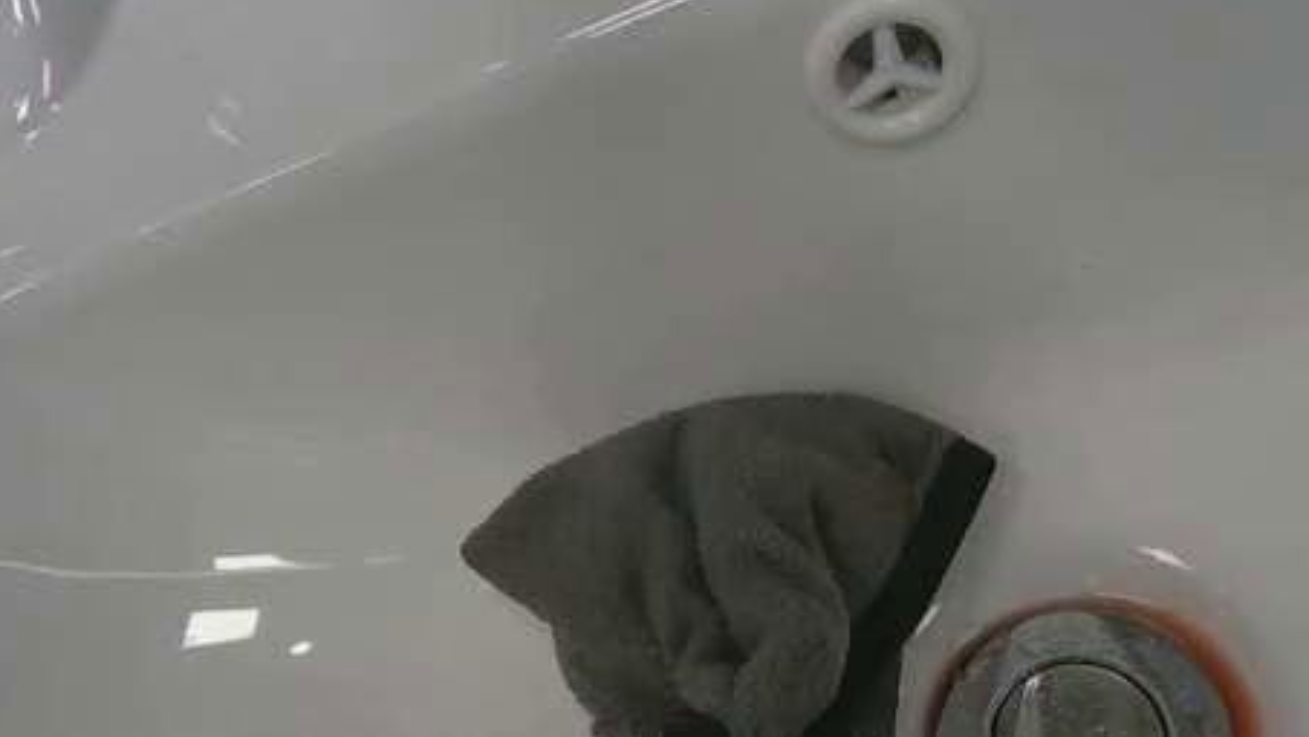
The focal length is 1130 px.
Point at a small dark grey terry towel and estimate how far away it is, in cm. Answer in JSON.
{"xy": [732, 562], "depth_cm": 19.0}
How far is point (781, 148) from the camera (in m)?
0.22
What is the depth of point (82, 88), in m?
0.28
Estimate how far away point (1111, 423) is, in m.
0.24
